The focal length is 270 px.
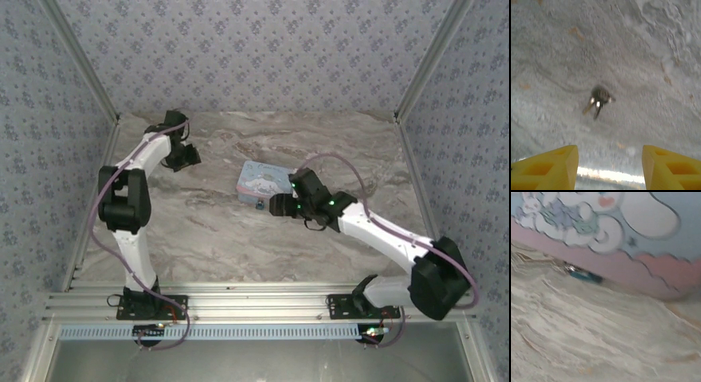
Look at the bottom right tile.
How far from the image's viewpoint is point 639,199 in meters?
0.143

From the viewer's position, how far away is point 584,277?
0.203 metres

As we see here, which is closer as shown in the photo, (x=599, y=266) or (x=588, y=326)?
(x=599, y=266)

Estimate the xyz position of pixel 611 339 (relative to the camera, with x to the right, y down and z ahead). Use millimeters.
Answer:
(5, 43, 218)

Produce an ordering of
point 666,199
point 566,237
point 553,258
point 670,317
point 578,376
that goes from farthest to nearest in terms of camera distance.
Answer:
point 553,258, point 578,376, point 670,317, point 566,237, point 666,199

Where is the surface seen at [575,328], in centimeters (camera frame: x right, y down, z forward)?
(-2.6, 3.5, 23.1)

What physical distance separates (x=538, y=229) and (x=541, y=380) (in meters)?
0.140

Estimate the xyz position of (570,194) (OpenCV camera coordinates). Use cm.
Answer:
(-2.0, -5.4, 15.9)

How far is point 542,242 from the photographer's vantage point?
163mm

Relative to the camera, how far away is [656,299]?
207 mm

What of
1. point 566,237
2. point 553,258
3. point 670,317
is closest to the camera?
point 566,237

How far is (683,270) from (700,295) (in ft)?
0.244

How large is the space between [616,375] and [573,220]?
4.91 inches

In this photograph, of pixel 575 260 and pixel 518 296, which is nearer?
pixel 575 260

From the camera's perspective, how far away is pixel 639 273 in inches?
5.44

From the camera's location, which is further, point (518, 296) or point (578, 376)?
point (518, 296)

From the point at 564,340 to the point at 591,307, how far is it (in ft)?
0.126

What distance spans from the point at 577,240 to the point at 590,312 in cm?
8.8

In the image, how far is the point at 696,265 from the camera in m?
0.128

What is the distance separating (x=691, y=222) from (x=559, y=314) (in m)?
0.146

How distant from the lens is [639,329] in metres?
0.210

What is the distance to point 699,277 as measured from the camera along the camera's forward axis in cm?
12.7

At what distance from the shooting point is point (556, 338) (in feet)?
0.779
